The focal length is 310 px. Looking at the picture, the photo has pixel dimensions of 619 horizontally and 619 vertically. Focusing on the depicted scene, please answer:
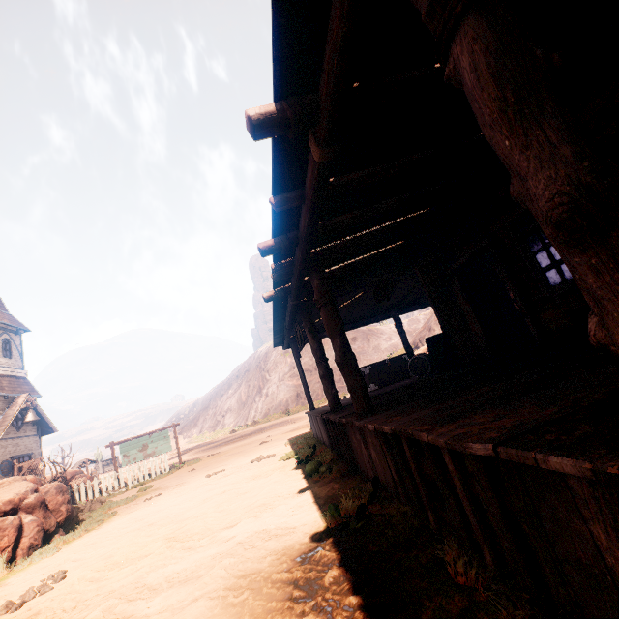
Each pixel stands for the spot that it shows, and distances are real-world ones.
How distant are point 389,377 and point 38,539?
10279mm

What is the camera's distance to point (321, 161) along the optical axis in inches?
107

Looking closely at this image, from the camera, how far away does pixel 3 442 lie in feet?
66.9

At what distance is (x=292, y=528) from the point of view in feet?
13.1

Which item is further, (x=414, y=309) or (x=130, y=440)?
(x=130, y=440)

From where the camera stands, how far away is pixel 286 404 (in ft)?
136

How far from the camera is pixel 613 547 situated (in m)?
1.21

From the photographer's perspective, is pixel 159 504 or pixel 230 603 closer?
pixel 230 603

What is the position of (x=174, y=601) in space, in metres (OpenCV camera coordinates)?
(-1.37, 2.96, 3.14)

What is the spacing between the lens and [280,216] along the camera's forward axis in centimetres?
385

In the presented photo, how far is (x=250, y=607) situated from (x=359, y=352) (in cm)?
4133

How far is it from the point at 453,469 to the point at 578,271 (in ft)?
5.47

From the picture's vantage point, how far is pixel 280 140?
9.02 ft

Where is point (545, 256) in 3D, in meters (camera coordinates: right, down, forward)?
(7.33, -1.63, 9.59)

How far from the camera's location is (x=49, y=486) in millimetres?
8594

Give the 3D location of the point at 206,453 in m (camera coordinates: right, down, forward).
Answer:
(-6.81, 9.50, 20.47)

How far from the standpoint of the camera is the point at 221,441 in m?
28.2

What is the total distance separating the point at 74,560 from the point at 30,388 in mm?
25041

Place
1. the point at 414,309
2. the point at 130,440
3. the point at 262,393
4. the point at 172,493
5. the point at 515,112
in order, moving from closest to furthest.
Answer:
1. the point at 515,112
2. the point at 172,493
3. the point at 414,309
4. the point at 130,440
5. the point at 262,393

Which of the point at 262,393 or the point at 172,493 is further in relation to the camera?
the point at 262,393

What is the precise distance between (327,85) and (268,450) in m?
12.3

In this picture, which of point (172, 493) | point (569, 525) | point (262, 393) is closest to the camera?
point (569, 525)

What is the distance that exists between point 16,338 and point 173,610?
3085cm
